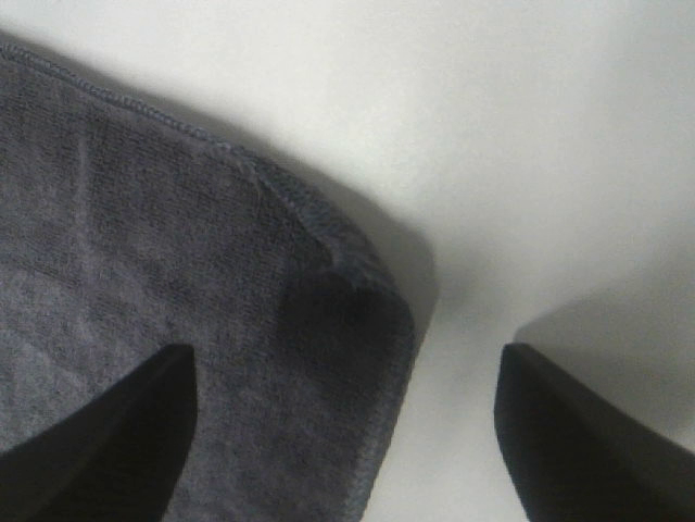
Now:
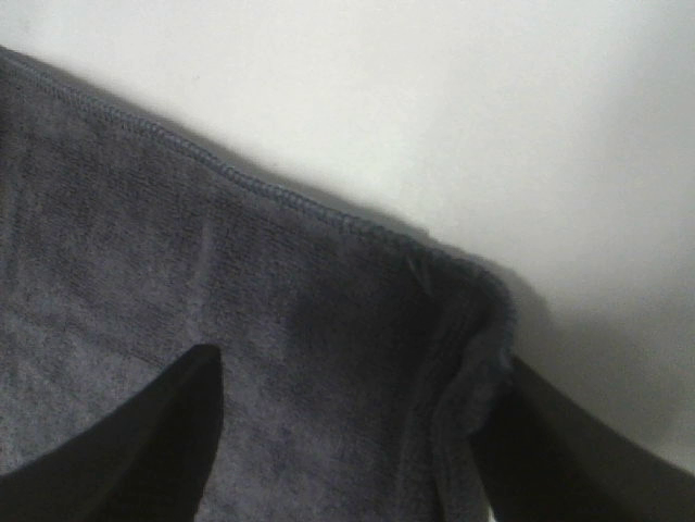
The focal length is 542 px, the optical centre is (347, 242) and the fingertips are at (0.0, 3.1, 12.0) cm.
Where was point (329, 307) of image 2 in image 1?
[192, 206]
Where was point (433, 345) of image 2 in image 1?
[279, 231]
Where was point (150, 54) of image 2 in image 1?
out of view
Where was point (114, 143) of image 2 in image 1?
out of view
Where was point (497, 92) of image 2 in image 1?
out of view
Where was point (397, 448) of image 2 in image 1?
[260, 328]
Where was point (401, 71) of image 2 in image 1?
out of view
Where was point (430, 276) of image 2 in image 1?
[267, 173]
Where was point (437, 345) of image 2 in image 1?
[281, 231]
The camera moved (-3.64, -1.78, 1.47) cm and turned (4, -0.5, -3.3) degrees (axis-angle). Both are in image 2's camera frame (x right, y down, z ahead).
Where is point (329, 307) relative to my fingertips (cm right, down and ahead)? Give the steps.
In image 1: (192, 206)
Lens distortion: small
With the camera's turn undone = (192, 206) rotated by (-4, 0.5, 3.3) degrees = (199, 235)
Disparity in x = 199 - 329 = -130 px
Pixels from centre = 199 - 347 = -148 px
Depth = (focal length × move right - pixels from centre × move ahead) / disparity = (542 × (-3.64) - (-148) × 1.47) / (-130) = (-1972.88 - (-217.56)) / (-130) = -1755.32 / (-130) = 13.5 cm
Right of the camera = (x - centre x) × depth / focal length = (329 - 347) × 13.5 / 542 = -0.4 cm
Down from the camera = (y - centre y) × depth / focal length = (307 - 242) × 13.5 / 542 = 1.6 cm
Offset = (right, down, depth) - fingertips = (-0.4, 1.6, 13.5) - (0.0, 3.1, 12.0) = (-0.4, -1.5, 1.5) cm
Would the fingertips close on that exact spot? no
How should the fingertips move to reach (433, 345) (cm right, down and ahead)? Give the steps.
In image 1: (279, 231)
Lens distortion: small
With the camera's turn undone = (279, 231) rotated by (-4, 0.5, 3.3) degrees = (283, 265)
Disparity in x = 283 - 433 = -150 px
Pixels from centre = 283 - 347 = -64 px
Depth = (focal length × move right - pixels from centre × move ahead) / disparity = (542 × (-3.64) - (-64) × 1.47) / (-150) = (-1972.88 - (-94.08)) / (-150) = -1878.8 / (-150) = 12.5 cm
Right of the camera = (x - centre x) × depth / focal length = (433 - 347) × 12.5 / 542 = 2.0 cm
Down from the camera = (y - centre y) × depth / focal length = (345 - 242) × 12.5 / 542 = 2.4 cm
Offset = (right, down, depth) - fingertips = (2.0, 2.4, 12.5) - (0.0, 3.1, 12.0) = (2.0, -0.7, 0.5) cm
Would the fingertips close on that exact spot? maybe
